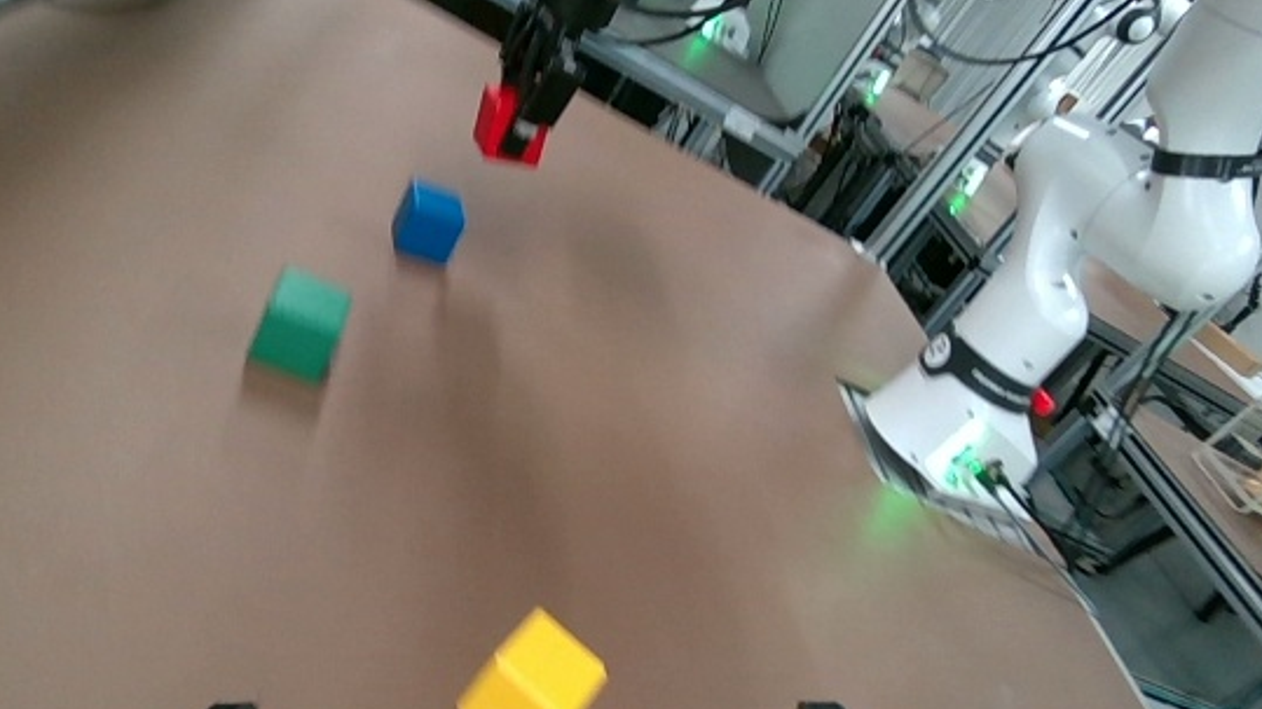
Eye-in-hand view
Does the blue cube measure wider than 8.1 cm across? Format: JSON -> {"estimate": false}
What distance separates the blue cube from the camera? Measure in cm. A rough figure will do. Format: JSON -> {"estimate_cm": 80}
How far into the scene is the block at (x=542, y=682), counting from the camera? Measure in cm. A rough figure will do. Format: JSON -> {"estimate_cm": 45}
